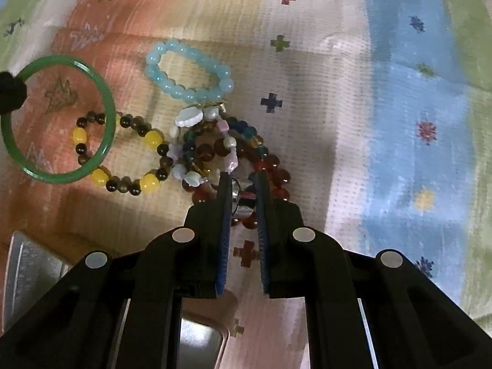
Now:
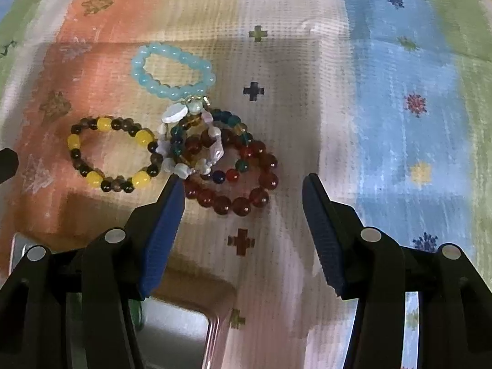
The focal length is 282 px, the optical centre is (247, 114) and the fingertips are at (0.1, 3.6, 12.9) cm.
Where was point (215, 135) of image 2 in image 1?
[230, 145]
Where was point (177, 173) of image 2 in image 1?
[187, 180]
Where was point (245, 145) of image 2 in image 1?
[260, 158]
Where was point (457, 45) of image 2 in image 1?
[471, 76]
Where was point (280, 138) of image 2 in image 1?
[294, 154]
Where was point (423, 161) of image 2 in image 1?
[428, 189]
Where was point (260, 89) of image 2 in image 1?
[278, 102]
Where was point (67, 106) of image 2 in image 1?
[74, 97]
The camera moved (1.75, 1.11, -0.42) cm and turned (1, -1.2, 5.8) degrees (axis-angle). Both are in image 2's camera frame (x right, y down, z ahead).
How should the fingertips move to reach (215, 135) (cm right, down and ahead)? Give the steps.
Match in image 1: (230, 145)
Lens distortion: small
With the camera's turn undone = (230, 145) rotated by (-1, 1.2, -5.8) degrees = (239, 151)
Shift in x = 239 - 215 = 24 px
Pixels from centre = 239 - 247 = -8 px
Depth = (focal length × move right - pixels from centre × move ahead) / shift = (282 × 1.75 - (-8) × (-0.42)) / 24 = (493.5 - 3.36) / 24 = 490.14 / 24 = 20.4 cm
Right of the camera = (x - centre x) × depth / focal length = (215 - 247) × 20.4 / 282 = -2.3 cm
Down from the camera = (y - centre y) × depth / focal length = (135 - 114) × 20.4 / 282 = 1.5 cm
Offset = (right, down, depth) - fingertips = (-2.3, 1.5, 20.4) - (0.1, 3.6, 12.9) = (-2.4, -2.1, 7.5) cm
Is that point where the fingertips would close? no
